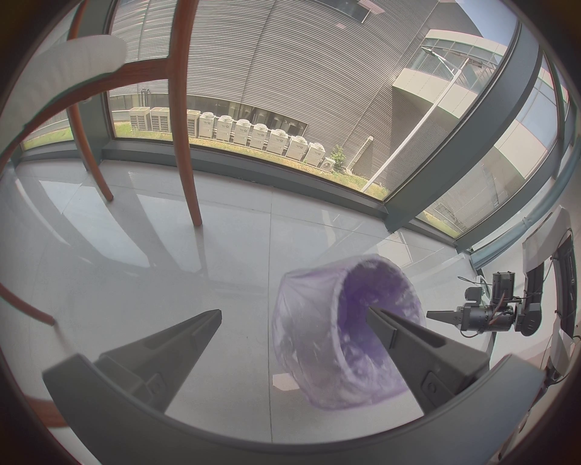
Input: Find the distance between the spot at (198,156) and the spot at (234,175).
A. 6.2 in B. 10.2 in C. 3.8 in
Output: A.
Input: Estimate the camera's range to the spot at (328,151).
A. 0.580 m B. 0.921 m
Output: A.
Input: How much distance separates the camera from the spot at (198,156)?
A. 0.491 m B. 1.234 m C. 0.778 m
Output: A.
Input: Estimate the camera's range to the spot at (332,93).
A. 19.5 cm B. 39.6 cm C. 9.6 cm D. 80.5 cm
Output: B.
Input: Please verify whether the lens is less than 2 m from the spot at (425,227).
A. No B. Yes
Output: B.
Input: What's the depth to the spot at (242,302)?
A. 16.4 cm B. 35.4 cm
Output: B.
